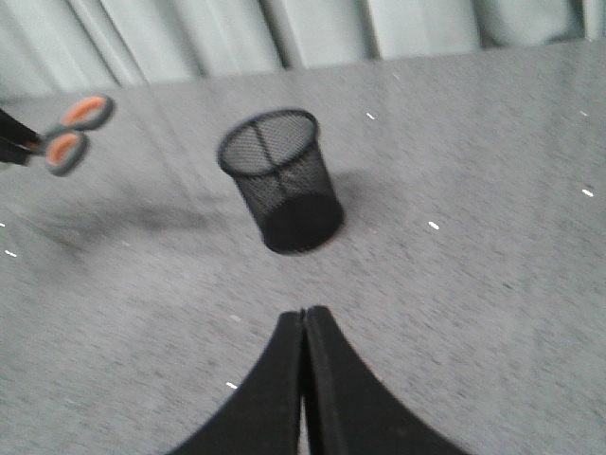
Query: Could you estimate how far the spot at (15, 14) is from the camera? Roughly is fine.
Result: about 83 cm
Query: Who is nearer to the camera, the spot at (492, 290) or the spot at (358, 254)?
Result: the spot at (492, 290)
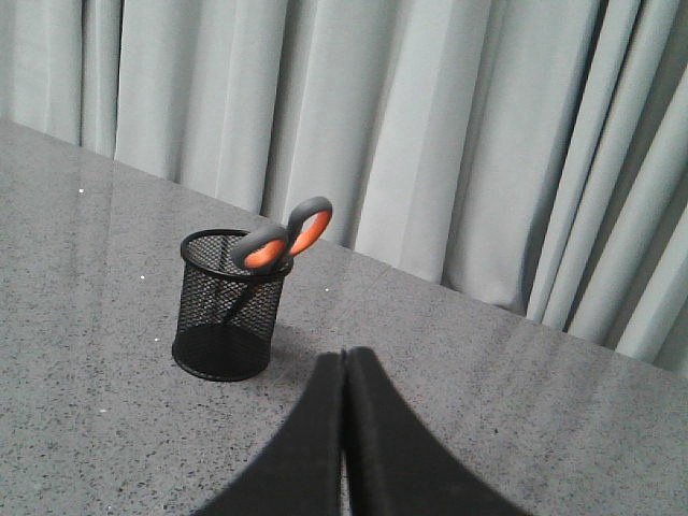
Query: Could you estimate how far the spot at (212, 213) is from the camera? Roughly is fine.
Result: about 74 cm
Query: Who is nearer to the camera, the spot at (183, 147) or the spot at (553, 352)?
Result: the spot at (553, 352)
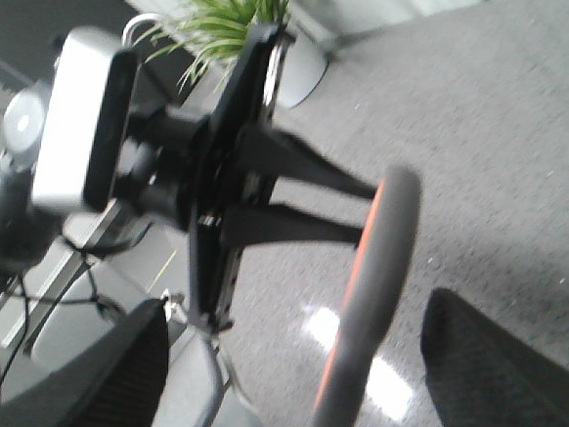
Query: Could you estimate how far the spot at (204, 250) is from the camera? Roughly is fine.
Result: about 25 cm
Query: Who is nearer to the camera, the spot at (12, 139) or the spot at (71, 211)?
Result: the spot at (71, 211)
